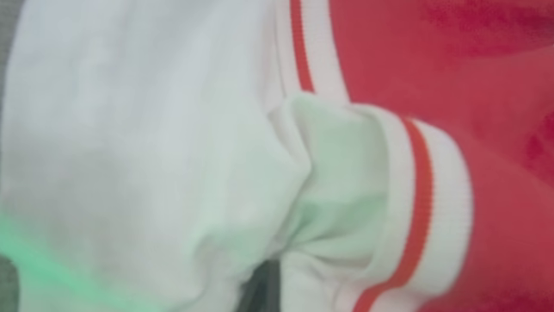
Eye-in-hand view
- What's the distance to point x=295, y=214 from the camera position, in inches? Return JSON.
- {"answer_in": 4}
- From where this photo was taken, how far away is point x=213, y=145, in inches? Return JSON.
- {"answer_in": 4}
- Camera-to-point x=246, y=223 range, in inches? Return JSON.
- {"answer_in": 4}
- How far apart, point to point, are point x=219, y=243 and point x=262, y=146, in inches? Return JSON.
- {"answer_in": 1}
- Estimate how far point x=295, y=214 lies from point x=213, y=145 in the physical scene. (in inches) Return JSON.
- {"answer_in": 1}
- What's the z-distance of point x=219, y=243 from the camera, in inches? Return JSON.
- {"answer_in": 4}
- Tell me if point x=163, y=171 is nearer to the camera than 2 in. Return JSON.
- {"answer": false}
